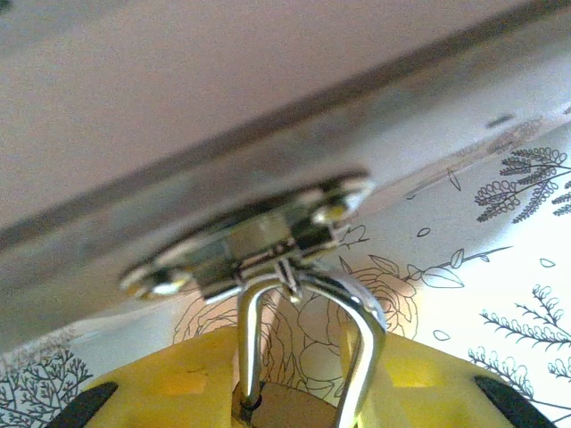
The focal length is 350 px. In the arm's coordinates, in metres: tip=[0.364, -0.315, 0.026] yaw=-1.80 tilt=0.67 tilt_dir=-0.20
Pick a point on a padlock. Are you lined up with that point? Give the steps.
Padlock: pixel (284, 413)
Where the gripper would land if it went straight down: (295, 337)
Error right in the image ≈ -0.003 m
Error up in the image ≈ -0.018 m
Image right, in the arm's axes = (cos(yaw), sin(yaw)) = (cos(-1.80), sin(-1.80)) = (-0.227, -0.974)
Image up, in the arm's axes = (-sin(yaw), cos(yaw)) = (0.974, -0.227)
Move = error right · image right + error up · image up = -0.003 · (-0.227, -0.974) + (-0.018) · (0.974, -0.227) = (-0.017, 0.007) m
New position = tip + move = (0.364, -0.315) + (-0.017, 0.007) = (0.347, -0.308) m
Distance to move = √((-0.017)² + 0.007²) = 0.018 m
Lined up (within 0.02 m)? 0.018 < 0.02, so yes
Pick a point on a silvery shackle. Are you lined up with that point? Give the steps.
Silvery shackle: pixel (361, 342)
Where the gripper would land if it went straight down: (295, 337)
Error right in the image ≈ 0.015 m
Error up in the image ≈ 0.003 m
Image right, in the arm's axes = (cos(yaw), sin(yaw)) = (cos(-1.80), sin(-1.80)) = (-0.227, -0.974)
Image up, in the arm's axes = (-sin(yaw), cos(yaw)) = (0.974, -0.227)
Move = error right · image right + error up · image up = 0.015 · (-0.227, -0.974) + 0.003 · (0.974, -0.227) = (0.000, -0.015) m
New position = tip + move = (0.364, -0.315) + (0.000, -0.015) = (0.364, -0.330) m
Distance to move = √(0.000² + (-0.015)²) = 0.015 m
Lined up (within 0.02 m)? 0.015 < 0.02, so yes
